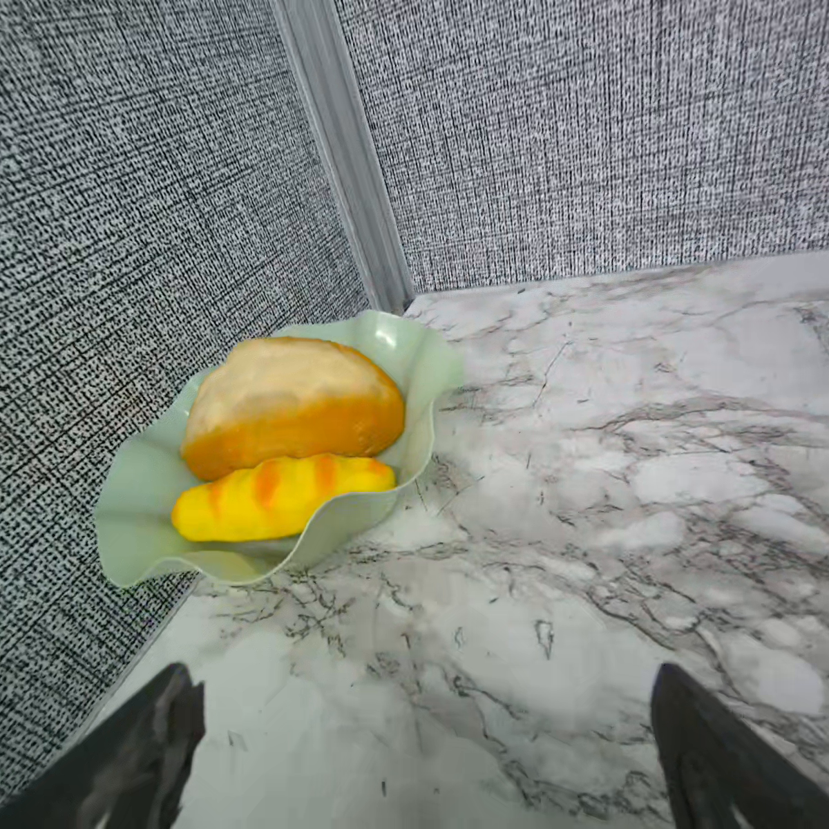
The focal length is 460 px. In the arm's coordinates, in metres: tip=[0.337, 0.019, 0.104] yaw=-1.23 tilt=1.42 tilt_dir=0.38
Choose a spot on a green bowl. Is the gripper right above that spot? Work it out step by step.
Green bowl: pixel (141, 545)
Going straight down, the gripper lands: below the image
Error right in the image ≈ -0.158 m
Error up in the image ≈ 0.111 m
Image right, in the arm's axes = (cos(yaw), sin(yaw)) = (cos(-1.23), sin(-1.23)) = (0.334, -0.942)
Image up, in the arm's axes = (-sin(yaw), cos(yaw)) = (0.942, 0.334)
Move = error right × image right + error up × image up = -0.158 × (0.334, -0.942) + 0.111 × (0.942, 0.334) = (0.052, 0.186) m
Target = tip + move = (0.337, 0.019) + (0.052, 0.186) = (0.389, 0.205) m
Distance to move = √(0.052² + 0.186²) = 0.193 m
Lined up (within 0.02 m)? 0.193 ≥ 0.02, so no
